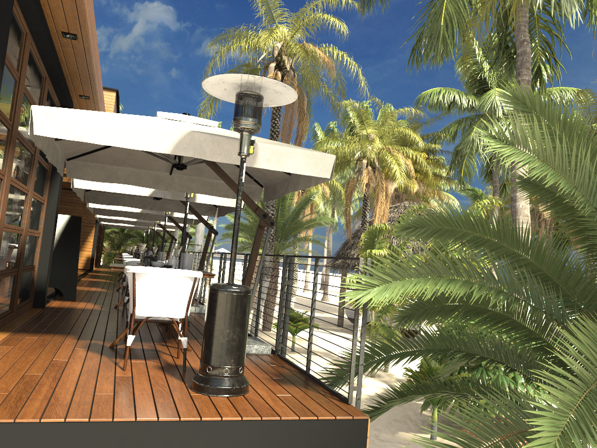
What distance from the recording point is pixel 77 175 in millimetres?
6011

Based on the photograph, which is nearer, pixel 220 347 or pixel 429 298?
pixel 220 347

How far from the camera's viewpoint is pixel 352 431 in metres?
3.20

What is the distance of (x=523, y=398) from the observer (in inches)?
124

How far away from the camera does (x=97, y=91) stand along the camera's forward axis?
699 cm

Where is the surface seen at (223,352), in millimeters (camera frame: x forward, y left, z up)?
(3454, 504, -925)

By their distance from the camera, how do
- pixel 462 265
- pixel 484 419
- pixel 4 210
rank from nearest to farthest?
pixel 484 419 < pixel 462 265 < pixel 4 210

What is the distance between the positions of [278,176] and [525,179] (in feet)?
8.78

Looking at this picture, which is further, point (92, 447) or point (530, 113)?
point (530, 113)

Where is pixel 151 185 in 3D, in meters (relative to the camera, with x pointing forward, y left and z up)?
(6.27, 1.78, 0.35)

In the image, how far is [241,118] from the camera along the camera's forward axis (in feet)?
12.0

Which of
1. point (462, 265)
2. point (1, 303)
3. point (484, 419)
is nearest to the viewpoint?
point (484, 419)

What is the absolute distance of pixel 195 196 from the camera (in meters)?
7.41

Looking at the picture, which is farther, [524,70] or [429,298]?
[524,70]

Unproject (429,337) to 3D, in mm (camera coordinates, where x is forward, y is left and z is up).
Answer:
(4135, -1052, -986)

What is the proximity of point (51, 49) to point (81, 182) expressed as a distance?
2.09 meters

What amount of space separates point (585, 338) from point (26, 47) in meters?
5.01

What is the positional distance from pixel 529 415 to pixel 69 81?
20.7 ft

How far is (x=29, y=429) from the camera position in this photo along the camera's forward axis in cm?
263

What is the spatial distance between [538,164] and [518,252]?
152cm

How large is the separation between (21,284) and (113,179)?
167 centimetres

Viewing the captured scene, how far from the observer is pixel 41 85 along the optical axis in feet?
19.2

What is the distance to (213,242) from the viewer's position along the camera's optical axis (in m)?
8.64
